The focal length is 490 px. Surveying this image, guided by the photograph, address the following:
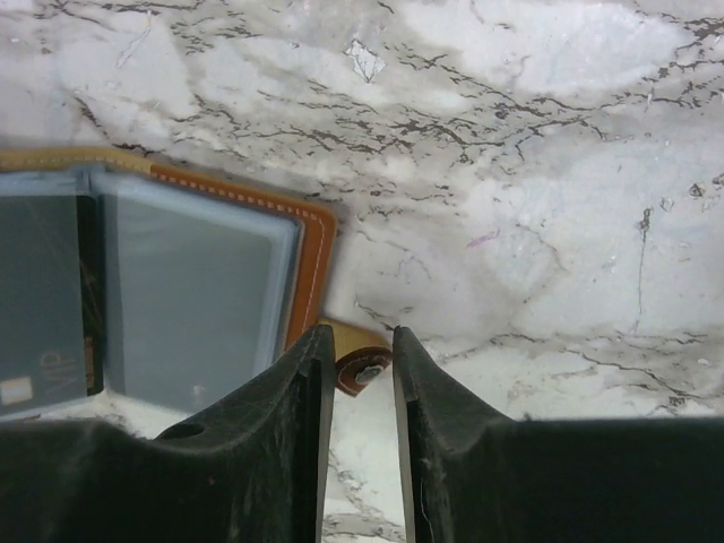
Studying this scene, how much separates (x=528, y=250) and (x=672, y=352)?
0.212 ft

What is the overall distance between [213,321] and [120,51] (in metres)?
0.09

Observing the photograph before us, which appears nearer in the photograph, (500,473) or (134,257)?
(500,473)

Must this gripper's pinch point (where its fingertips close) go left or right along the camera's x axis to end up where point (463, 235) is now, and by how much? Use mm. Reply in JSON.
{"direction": "right", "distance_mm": 33}

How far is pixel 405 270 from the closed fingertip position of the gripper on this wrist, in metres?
0.03

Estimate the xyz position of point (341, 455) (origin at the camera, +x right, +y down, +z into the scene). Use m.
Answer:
(-0.009, 0.077, 0.204)

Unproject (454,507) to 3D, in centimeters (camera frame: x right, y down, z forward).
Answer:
(1.0, 2.5, 5.1)

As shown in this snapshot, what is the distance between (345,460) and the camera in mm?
205

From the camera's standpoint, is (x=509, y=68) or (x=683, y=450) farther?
(x=509, y=68)

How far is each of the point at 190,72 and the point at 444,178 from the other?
8.3 centimetres

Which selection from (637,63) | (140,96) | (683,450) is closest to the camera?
(683,450)

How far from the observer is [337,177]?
15.7 centimetres

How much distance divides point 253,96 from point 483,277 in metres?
0.09

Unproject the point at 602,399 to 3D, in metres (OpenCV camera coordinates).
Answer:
(0.089, 0.047, 0.177)

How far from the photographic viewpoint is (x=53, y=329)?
0.17 m

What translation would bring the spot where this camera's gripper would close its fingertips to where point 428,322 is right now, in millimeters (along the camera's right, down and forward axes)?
(23, -1, 24)

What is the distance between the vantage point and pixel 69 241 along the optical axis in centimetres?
15.8

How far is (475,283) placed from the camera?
165 mm

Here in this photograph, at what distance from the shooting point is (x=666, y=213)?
0.15 meters

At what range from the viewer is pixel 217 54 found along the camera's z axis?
147mm

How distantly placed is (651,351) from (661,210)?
5.1 cm

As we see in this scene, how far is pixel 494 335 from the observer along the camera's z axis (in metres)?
0.17

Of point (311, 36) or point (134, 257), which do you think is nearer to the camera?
point (311, 36)

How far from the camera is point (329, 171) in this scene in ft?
0.51

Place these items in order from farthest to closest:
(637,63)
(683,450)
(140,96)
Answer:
(140,96) > (637,63) > (683,450)

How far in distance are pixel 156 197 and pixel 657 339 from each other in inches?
6.84

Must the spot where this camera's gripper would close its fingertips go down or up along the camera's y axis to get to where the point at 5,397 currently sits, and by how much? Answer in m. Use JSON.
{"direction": "down", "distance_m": 0.022}
